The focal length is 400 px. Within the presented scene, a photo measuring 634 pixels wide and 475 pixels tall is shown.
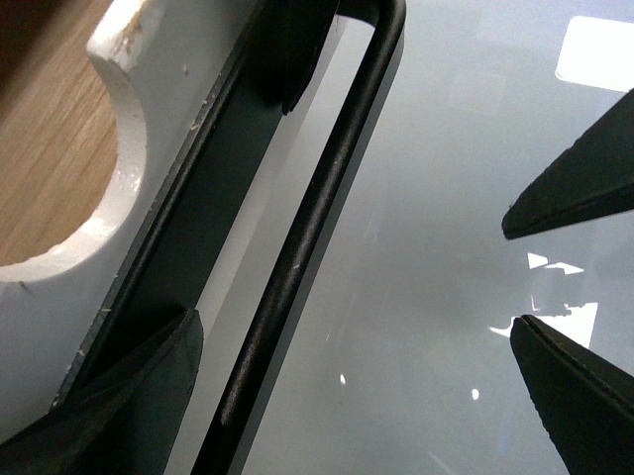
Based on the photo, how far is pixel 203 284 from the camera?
4.19 inches

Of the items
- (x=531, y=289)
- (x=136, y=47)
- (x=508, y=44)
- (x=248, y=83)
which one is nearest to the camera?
(x=136, y=47)

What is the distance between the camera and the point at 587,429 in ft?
0.245

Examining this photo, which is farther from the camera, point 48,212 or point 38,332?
point 48,212

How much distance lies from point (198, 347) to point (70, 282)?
40mm

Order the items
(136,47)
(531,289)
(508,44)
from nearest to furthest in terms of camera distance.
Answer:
(136,47) < (531,289) < (508,44)

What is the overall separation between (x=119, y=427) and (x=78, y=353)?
0.017 metres

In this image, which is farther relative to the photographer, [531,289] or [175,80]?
[531,289]

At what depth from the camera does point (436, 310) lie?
23.7cm

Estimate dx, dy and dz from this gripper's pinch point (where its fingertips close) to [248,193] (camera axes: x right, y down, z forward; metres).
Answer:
(-0.029, -0.036, 0.012)

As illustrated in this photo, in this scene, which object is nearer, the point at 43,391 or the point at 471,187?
the point at 43,391

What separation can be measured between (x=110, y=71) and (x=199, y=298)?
6.0 cm

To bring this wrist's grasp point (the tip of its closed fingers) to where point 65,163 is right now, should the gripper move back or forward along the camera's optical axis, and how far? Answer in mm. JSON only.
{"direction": "forward", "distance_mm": 41}

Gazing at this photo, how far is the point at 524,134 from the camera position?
0.260m

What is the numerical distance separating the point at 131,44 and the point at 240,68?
0.028 m

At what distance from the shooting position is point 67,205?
0.454 feet

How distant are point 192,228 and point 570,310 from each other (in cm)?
21.9

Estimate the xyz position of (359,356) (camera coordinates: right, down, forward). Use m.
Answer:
(0.025, 0.068, 0.236)

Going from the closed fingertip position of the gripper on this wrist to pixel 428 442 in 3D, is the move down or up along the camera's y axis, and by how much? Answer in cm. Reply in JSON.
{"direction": "down", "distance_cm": 8.8}

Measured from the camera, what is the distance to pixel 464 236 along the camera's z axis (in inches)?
9.73

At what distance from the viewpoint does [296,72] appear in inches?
4.20

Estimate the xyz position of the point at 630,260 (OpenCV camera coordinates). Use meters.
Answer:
(0.178, 0.010, 0.222)

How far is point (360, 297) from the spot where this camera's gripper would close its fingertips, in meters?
0.147

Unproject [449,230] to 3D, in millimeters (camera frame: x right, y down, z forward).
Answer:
(84, -8, 250)

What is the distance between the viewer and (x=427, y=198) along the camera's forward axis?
259 millimetres

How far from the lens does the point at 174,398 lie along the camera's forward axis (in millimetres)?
88

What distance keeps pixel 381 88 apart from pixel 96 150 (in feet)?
0.346
